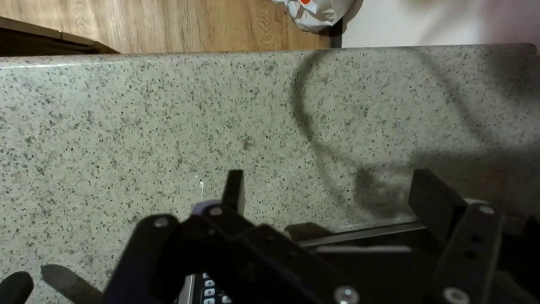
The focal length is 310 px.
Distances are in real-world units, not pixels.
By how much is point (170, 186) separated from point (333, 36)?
40.42 inches

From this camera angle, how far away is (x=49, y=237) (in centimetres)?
39.4

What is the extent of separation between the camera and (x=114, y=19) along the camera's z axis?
3.602ft

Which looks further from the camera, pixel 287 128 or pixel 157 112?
pixel 287 128

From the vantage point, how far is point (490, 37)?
523 millimetres

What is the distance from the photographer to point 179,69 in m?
0.372

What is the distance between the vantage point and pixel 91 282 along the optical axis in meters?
0.418

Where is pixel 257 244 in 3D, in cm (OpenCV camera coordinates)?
(-0.4, 2.7, 9.0)

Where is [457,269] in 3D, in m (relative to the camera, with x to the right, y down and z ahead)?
(0.047, 0.030, 0.079)

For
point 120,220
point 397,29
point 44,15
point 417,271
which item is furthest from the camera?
point 44,15

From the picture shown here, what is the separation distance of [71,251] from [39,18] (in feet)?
3.367

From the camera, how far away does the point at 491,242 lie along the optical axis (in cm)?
9.2

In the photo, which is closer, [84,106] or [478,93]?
[84,106]

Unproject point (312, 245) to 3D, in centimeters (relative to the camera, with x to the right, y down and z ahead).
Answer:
(5.4, 12.2, 40.6)

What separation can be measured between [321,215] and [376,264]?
36.8 cm

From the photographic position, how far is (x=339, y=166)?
1.442ft

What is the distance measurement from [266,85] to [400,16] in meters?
0.570

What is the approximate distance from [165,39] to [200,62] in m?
0.883

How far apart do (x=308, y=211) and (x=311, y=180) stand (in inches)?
1.83

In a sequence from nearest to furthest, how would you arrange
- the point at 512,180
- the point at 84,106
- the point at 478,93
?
1. the point at 84,106
2. the point at 478,93
3. the point at 512,180

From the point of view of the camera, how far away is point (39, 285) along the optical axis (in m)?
0.407

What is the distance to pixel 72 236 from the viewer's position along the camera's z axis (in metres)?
0.398

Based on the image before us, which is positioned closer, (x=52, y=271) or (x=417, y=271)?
(x=417, y=271)
